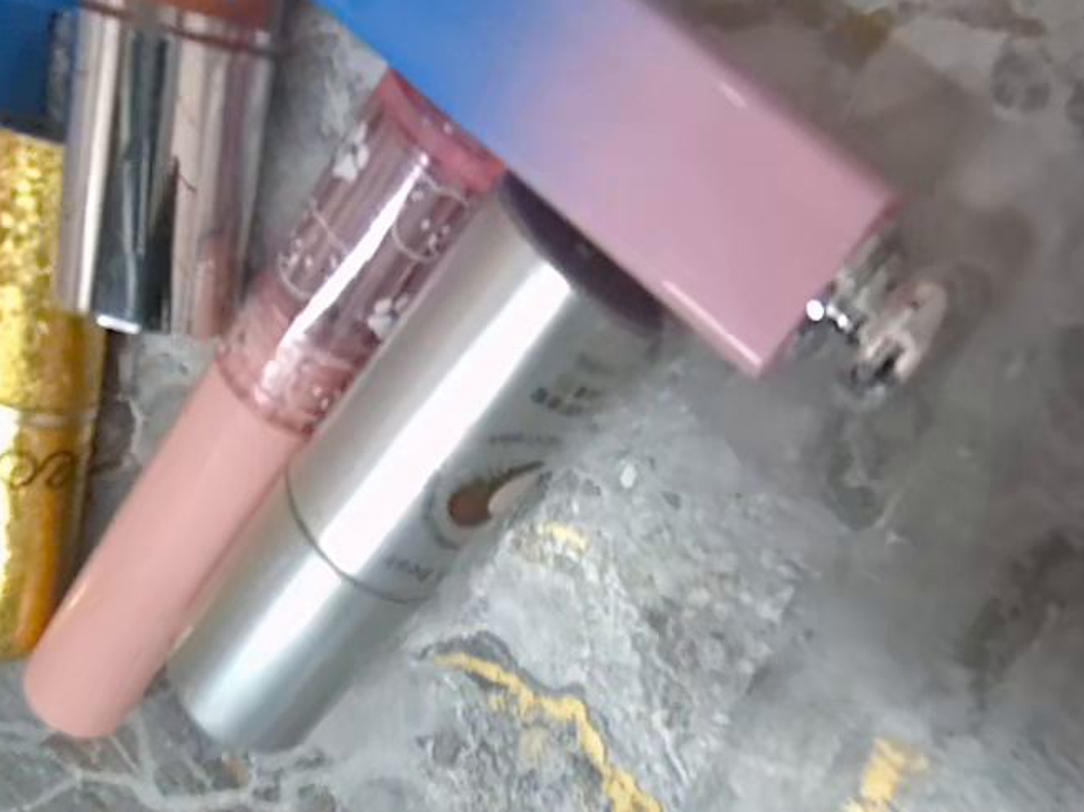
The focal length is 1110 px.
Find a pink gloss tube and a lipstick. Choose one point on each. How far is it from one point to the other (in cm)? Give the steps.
Pink gloss tube: at (414, 176), depth ~ 12.2 cm
Lipstick: at (525, 333), depth ~ 11.6 cm
Offset across the image ~ 2.1 cm
Depth offset = 12.2 - 11.6 = 0.6 cm
Straight-line distance = sqrt(offset across the image**2 + depth offset**2) = sqrt(2.1**2 + 0.6**2) = 2.2 cm
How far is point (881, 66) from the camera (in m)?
0.114
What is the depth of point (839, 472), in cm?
12.6
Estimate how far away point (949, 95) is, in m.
0.112
